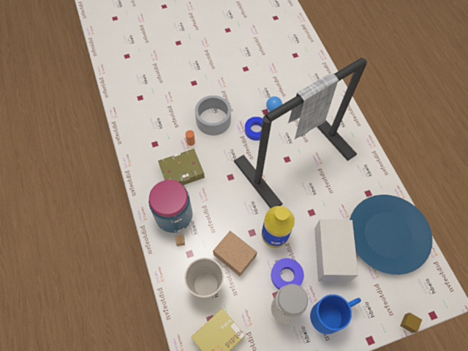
the camera and the box near (336,251) more than 50 centimetres apart? Answer: Yes
Say how far the ball near (273,103) is from the box near (336,251). Answer: 40.9 centimetres
How far is the bottle near (277,227) from me, looking through this camera? Answer: 88.5 centimetres
how far is the spot at pixel (467,45) from the bottle near (277,227) in real life Answer: 208.5 centimetres
Is the spot at pixel (55,340) set back farther from the camera than the spot at pixel (352,192)? Answer: Yes
When you look at this picture and think about how far things are from the camera, which would you say is nearer, the spot at pixel (467,45) or the ball near (273,103)? Answer: The ball near (273,103)
At what distance from the camera does the spot at pixel (243,159) appear? Answer: 106.5 centimetres
Any idea how far the spot at pixel (55,340) is from the spot at pixel (352,192)? Answer: 132.8 centimetres
